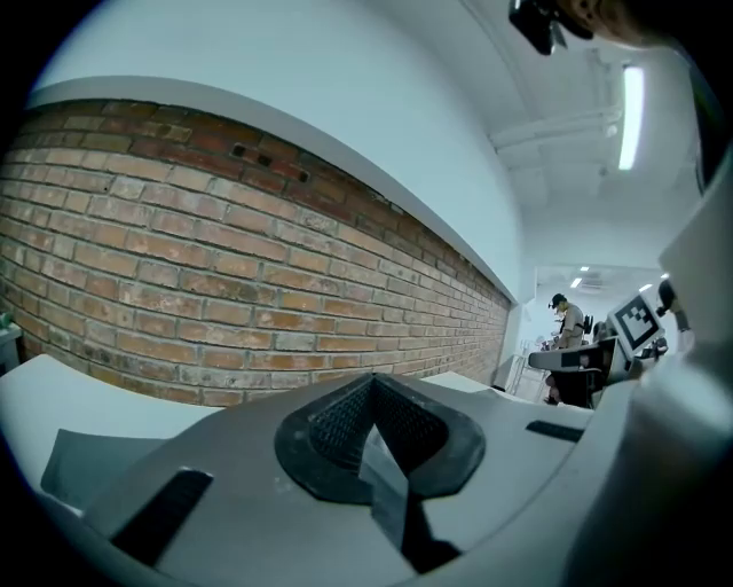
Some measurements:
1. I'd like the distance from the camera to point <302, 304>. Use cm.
The distance between the lens and point <302, 304> is 46.4 centimetres.
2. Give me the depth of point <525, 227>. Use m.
The camera is separated from point <525, 227> by 2.261 metres.
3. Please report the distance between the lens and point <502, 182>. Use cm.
From the viewpoint of this photo, point <502, 182> is 134.1 centimetres away.
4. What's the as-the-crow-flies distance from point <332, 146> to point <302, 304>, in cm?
The distance from point <332, 146> to point <302, 304> is 43.0 centimetres.
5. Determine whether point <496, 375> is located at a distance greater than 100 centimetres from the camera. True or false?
True
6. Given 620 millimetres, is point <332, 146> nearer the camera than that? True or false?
True
